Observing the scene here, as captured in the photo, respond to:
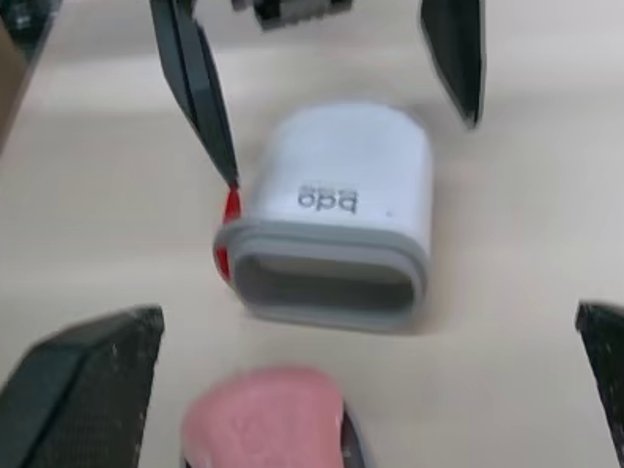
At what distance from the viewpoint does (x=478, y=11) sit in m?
0.215

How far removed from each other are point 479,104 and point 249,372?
0.399 ft

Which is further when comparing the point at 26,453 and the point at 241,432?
the point at 241,432

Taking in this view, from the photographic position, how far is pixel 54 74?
35.6 centimetres

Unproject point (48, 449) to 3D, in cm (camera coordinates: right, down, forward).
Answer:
(-2.6, 2.2, 6.0)

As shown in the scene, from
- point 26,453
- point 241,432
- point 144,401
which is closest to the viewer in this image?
point 26,453

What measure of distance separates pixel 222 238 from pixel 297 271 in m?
0.028

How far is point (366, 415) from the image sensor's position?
7.18 inches

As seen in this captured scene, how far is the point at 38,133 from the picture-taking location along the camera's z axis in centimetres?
30.8

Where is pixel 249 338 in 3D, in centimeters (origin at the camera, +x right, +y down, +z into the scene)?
(-2.1, 3.5, 20.6)

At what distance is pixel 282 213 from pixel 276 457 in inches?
2.97

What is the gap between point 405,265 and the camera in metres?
0.193

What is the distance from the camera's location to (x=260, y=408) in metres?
0.178

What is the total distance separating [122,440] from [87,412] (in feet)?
0.043

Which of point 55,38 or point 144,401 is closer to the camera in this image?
point 144,401

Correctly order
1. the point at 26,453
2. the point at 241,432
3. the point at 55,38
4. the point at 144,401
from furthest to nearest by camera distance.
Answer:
the point at 55,38 → the point at 241,432 → the point at 144,401 → the point at 26,453

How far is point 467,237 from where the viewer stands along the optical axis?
0.762 feet

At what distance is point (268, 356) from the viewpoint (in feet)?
0.659

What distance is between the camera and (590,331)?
0.099m

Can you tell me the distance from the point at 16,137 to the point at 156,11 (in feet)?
0.475

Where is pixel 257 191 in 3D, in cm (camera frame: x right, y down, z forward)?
(-1.9, -1.4, 21.2)

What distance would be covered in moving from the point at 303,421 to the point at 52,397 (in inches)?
4.72
